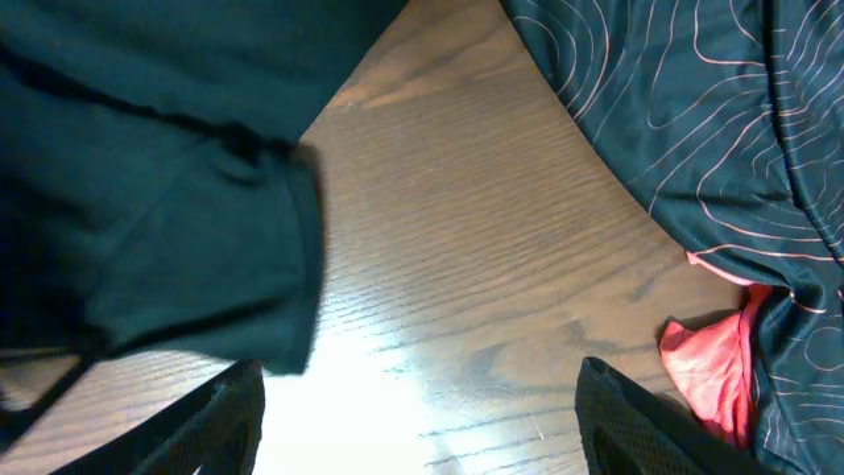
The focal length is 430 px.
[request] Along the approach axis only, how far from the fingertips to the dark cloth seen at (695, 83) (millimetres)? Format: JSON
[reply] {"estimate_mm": 219}
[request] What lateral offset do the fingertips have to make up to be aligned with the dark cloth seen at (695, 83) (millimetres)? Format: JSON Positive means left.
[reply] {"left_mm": -177}
